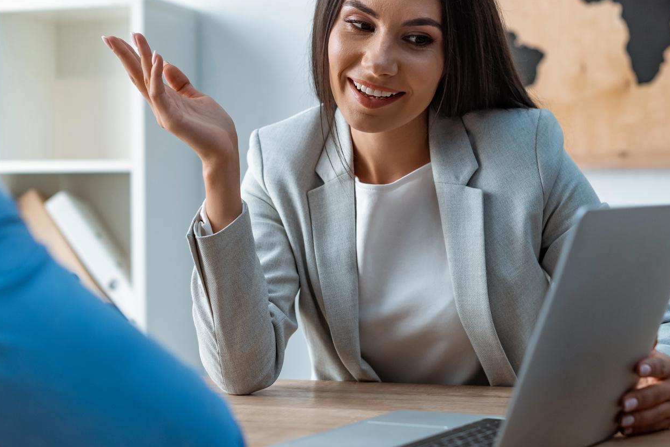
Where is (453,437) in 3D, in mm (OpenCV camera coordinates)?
(119, 217, 968)

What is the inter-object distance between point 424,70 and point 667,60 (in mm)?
1167

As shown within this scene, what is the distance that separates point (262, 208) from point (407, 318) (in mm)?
303

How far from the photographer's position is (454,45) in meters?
1.55

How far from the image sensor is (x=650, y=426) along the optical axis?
1036 mm

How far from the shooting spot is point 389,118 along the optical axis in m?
1.55

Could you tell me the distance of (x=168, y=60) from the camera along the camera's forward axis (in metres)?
2.65

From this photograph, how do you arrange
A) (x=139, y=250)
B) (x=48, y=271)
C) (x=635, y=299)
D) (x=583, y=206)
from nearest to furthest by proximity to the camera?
(x=48, y=271) → (x=635, y=299) → (x=583, y=206) → (x=139, y=250)

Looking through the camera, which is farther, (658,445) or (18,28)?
(18,28)

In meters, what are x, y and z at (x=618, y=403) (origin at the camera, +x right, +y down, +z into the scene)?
(0.29, 0.18, 1.00)

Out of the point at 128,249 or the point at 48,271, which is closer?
the point at 48,271

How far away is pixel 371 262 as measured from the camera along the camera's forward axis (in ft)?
5.25

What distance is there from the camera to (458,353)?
1.56 metres

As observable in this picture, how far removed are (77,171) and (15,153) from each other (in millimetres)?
237

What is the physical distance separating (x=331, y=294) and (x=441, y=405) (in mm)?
361

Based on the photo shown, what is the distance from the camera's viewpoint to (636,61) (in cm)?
247

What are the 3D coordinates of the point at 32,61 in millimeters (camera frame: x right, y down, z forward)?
(-896, -480, 2682)

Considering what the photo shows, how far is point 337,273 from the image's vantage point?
59.9 inches

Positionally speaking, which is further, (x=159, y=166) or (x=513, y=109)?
(x=159, y=166)

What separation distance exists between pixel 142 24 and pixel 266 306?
138 centimetres

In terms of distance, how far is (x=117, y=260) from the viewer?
2.60 metres

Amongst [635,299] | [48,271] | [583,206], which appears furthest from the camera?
[583,206]

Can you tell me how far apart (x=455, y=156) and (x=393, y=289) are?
0.25m
